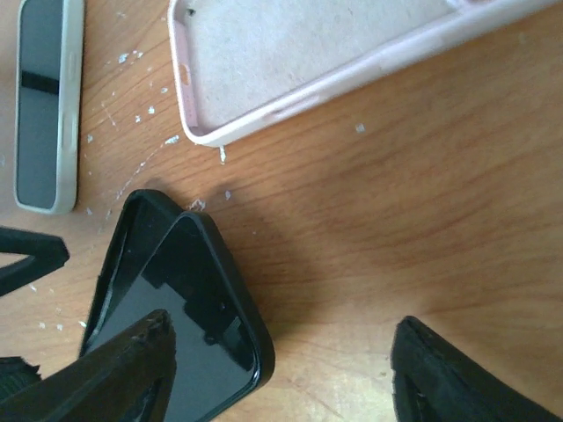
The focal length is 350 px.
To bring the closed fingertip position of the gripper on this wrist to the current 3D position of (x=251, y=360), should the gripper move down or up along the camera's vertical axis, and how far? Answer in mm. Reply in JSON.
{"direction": "down", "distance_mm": 22}

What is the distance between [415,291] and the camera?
0.351 feet

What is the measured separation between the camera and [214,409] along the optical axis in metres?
0.14

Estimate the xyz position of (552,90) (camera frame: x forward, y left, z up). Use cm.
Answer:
(8.8, -7.0, 3.0)

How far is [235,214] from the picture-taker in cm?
14.9

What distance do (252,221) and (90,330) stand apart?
0.434ft

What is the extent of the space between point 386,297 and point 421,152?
4.8 centimetres

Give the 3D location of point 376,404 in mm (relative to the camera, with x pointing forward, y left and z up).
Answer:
(114, -32, -65)

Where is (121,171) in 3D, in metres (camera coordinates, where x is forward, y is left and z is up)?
(0.197, 0.092, 0.022)

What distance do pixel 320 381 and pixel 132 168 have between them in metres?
0.15

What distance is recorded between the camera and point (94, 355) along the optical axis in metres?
0.07

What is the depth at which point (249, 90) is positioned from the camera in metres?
0.14

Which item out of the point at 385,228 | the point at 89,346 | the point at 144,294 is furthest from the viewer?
the point at 89,346

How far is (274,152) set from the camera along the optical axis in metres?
0.14

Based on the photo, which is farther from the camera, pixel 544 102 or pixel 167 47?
pixel 167 47

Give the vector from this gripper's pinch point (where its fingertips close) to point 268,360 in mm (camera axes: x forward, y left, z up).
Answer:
(29, 6, -23)

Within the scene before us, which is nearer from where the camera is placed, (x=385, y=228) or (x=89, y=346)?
(x=385, y=228)

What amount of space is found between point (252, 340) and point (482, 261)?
0.261 feet

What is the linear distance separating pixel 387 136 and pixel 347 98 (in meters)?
0.02

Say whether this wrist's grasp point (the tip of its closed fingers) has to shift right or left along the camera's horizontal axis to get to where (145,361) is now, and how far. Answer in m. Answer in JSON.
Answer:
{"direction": "left", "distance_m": 0.032}

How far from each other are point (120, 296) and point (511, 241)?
17.8 centimetres

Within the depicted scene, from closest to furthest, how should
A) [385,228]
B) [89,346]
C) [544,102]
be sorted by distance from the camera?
[544,102], [385,228], [89,346]

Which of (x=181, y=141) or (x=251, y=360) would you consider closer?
(x=251, y=360)

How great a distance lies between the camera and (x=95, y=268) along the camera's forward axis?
21.5cm

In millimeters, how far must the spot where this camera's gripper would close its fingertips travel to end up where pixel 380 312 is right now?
36

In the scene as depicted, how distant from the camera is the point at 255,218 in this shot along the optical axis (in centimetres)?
14.3

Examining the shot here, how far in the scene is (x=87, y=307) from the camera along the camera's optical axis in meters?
0.22
